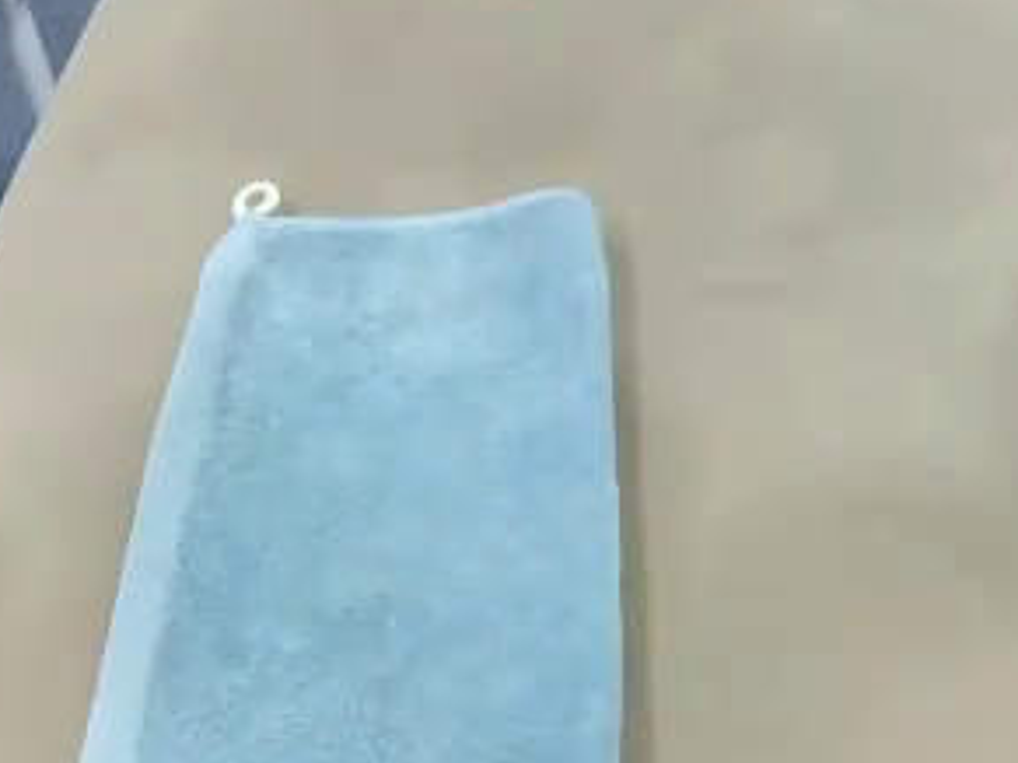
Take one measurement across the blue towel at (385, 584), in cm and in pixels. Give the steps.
True size ≈ 18.0 cm
Edge pixels: (119, 582), (616, 586)
Size in pixels = √((616 - 119)² + (586 - 582)²) = 497 px
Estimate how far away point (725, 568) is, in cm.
43.6
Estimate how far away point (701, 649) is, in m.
0.418
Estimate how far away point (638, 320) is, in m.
0.515
